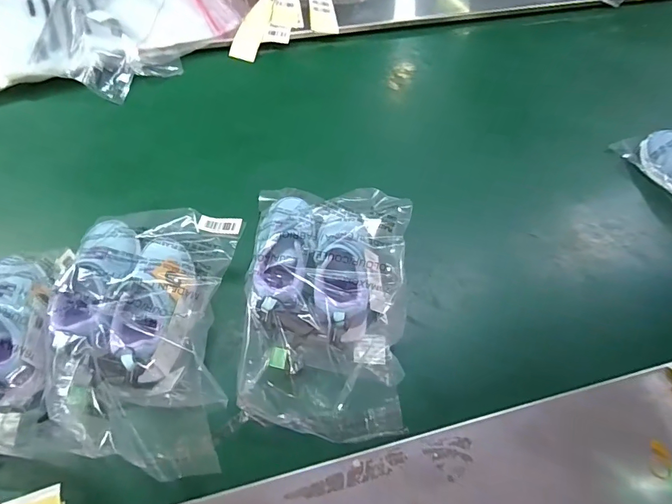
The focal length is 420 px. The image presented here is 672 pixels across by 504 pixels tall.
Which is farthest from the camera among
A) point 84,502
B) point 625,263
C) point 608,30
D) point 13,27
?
point 608,30

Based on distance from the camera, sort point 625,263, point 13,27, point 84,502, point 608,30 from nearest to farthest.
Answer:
point 84,502
point 625,263
point 13,27
point 608,30

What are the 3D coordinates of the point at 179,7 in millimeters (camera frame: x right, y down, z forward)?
(-309, -478, 792)

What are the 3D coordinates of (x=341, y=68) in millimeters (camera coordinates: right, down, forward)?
(8, -363, 837)

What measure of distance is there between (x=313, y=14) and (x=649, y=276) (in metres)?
0.748

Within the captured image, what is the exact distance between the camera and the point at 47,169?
1.973ft

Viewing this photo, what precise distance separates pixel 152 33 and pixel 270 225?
0.511 meters

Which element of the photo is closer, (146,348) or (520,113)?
(146,348)

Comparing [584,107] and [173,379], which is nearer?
[173,379]

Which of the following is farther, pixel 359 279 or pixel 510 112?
pixel 510 112

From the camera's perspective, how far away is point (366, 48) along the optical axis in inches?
33.98

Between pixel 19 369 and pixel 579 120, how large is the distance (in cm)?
94.1

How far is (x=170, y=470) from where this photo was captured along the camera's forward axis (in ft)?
1.238

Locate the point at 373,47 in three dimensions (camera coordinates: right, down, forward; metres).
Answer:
(0.072, -0.415, 0.865)

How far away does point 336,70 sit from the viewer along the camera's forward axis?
2.728 ft

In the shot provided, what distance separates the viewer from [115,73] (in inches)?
27.60

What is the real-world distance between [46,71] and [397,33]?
67.7cm

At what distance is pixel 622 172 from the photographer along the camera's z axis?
2.403 ft

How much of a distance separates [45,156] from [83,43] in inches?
9.42

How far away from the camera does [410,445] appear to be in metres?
0.434

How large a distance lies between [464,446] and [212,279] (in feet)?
1.042

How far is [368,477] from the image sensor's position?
16.22 inches

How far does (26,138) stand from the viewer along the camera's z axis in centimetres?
62.5
